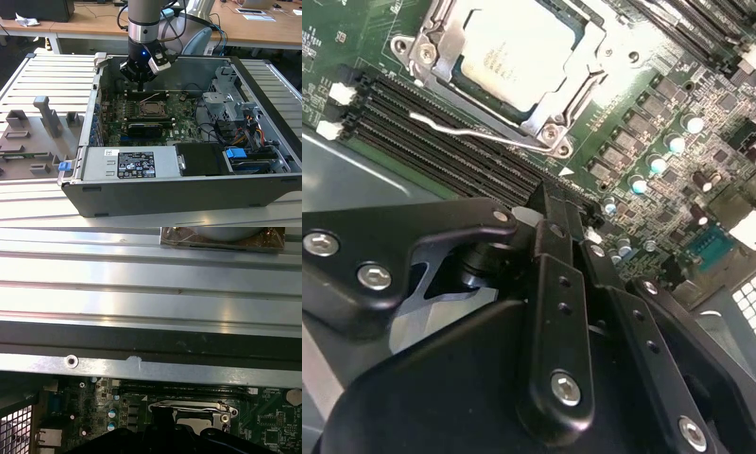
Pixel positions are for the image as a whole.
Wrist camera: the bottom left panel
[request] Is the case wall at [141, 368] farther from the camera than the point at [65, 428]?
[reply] no
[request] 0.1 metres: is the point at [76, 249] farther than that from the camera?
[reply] yes
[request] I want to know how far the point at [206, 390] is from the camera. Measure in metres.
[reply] approximately 0.214 metres
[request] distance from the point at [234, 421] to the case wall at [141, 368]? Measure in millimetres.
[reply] approximately 194 millimetres
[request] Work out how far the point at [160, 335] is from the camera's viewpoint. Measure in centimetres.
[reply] approximately 6.7 centimetres
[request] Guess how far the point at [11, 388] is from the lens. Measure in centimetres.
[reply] approximately 12.4 centimetres
